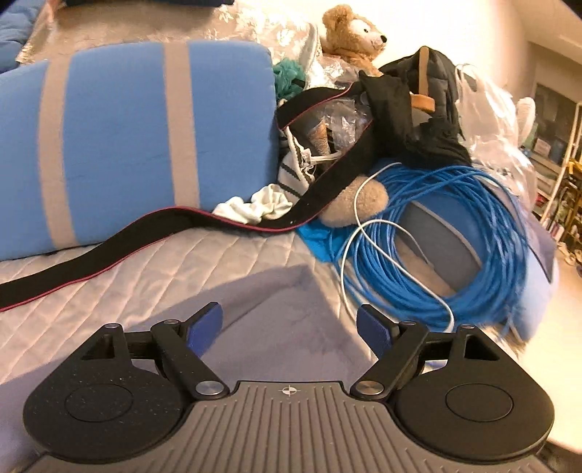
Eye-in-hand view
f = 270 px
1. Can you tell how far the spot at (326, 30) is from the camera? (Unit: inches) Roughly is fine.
24 inches.
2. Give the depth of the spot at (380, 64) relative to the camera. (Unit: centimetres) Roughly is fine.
86 centimetres.
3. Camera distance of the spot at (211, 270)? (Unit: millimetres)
349 millimetres.
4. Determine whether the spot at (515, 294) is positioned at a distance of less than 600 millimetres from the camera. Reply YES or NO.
YES.
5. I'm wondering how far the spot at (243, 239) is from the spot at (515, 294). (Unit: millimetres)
437 millimetres.
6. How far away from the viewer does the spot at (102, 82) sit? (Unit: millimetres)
277 millimetres.
